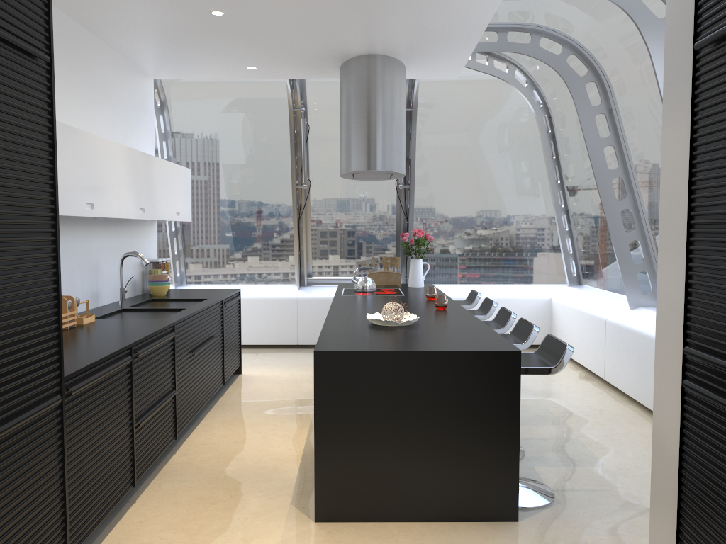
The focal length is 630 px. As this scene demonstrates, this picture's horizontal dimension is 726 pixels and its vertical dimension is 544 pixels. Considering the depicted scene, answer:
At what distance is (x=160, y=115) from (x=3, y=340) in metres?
5.66

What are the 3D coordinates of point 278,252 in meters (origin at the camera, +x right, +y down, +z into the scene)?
(-1.07, -0.25, 7.91)

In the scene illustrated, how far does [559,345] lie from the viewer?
10.9ft

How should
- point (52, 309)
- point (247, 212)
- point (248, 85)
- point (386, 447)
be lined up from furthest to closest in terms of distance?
point (247, 212)
point (248, 85)
point (386, 447)
point (52, 309)

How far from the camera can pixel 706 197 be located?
218 centimetres

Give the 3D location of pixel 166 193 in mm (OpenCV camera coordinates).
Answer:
(-1681, -669, 5371)

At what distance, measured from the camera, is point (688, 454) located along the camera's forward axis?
2.31 m

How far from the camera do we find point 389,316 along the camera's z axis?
3883 mm

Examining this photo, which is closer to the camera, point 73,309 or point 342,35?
point 73,309

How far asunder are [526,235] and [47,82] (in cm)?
636

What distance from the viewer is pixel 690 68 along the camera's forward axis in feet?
7.54

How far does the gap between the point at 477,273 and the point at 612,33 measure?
3621 millimetres

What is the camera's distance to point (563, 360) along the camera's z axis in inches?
126

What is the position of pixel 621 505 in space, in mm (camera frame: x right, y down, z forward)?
(1353, 1223, 3291)

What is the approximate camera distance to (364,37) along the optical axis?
15.7 feet

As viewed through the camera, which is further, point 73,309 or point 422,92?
point 422,92

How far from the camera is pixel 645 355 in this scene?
4.94 m

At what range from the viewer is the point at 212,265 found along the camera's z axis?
7.98 meters

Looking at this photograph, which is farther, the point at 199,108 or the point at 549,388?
the point at 199,108

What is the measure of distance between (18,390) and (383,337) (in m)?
1.80

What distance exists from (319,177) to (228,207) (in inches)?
46.6

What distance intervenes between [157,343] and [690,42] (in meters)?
2.99

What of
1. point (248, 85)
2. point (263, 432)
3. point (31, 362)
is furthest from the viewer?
point (248, 85)
